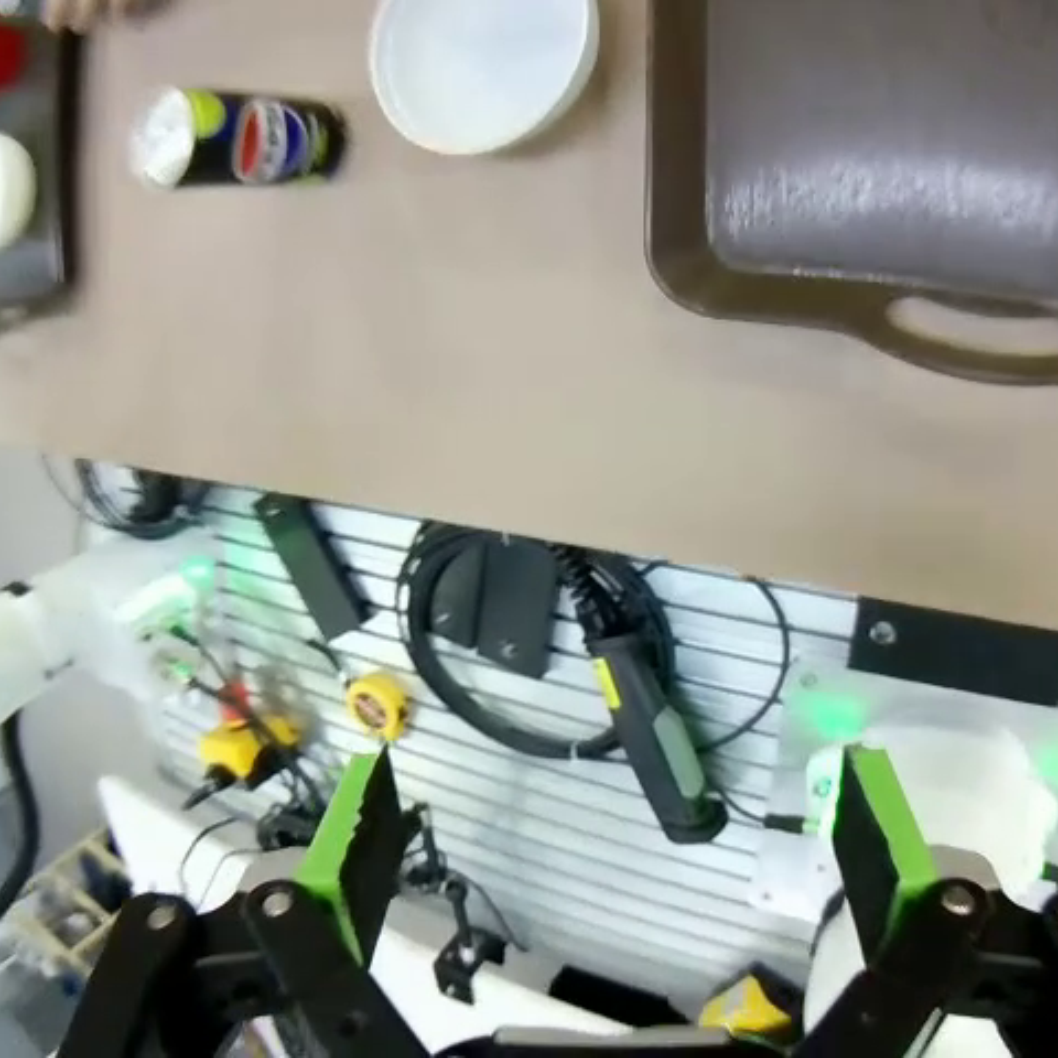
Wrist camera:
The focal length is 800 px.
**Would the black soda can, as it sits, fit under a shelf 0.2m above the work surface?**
Yes

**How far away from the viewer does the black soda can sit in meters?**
About 0.298m

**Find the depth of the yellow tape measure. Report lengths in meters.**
About 0.711m

